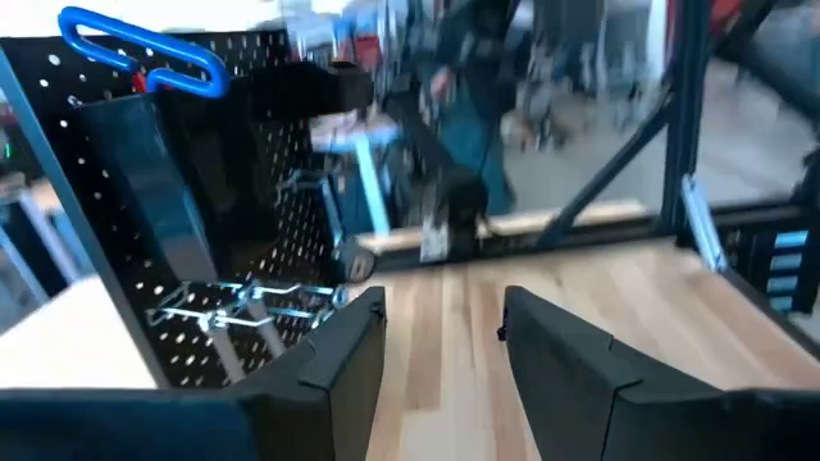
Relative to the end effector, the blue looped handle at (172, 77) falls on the left.
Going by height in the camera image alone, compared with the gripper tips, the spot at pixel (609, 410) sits lower.
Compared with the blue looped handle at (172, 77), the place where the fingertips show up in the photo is lower.
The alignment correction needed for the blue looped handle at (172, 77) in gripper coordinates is 16.3 cm left and 6.0 cm up.
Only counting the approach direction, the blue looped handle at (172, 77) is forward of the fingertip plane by 18.1 cm.
